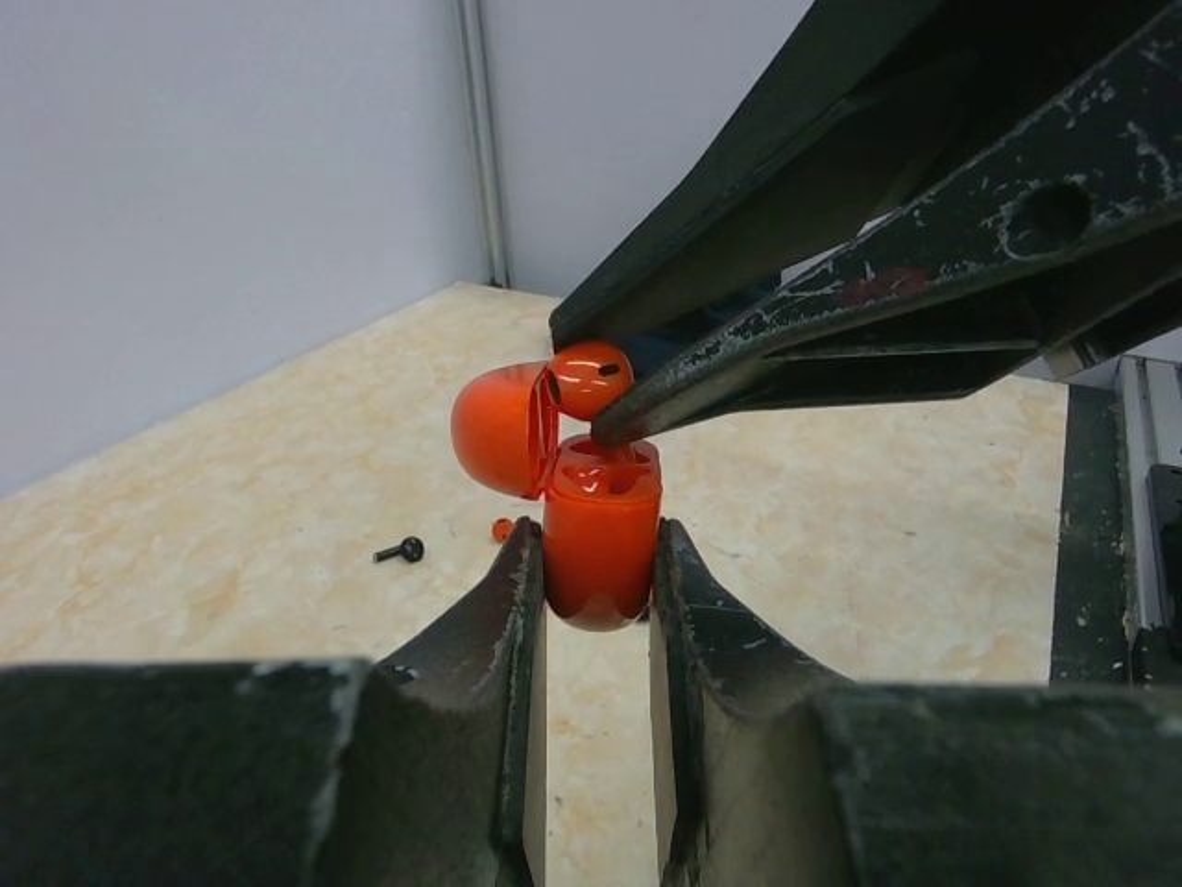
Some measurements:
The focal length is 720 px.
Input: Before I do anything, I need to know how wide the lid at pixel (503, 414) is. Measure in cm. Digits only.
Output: 1.9
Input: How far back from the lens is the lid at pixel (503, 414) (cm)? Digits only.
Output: 11.9
